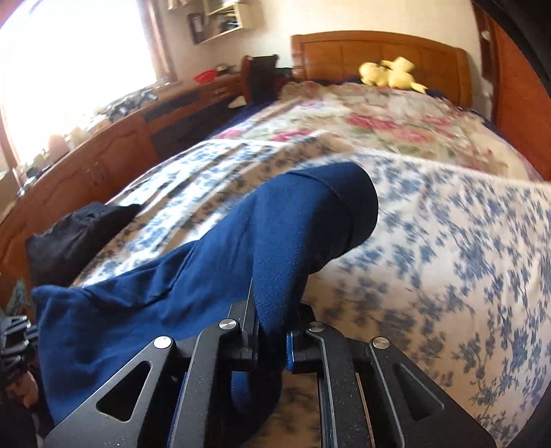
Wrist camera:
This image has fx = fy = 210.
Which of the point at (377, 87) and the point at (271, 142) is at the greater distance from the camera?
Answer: the point at (377, 87)
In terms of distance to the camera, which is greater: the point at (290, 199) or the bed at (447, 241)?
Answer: the bed at (447, 241)
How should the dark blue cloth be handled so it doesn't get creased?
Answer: Lift it gently and smooth out the folds.
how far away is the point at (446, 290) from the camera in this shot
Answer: about 19.6 cm
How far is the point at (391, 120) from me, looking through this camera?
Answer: about 70.7 cm
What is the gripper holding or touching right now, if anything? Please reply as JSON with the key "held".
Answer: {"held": "dark blue cloth"}
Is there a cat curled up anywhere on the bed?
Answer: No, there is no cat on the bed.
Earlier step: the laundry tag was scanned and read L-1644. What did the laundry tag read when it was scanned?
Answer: The laundry tag read L-1644.
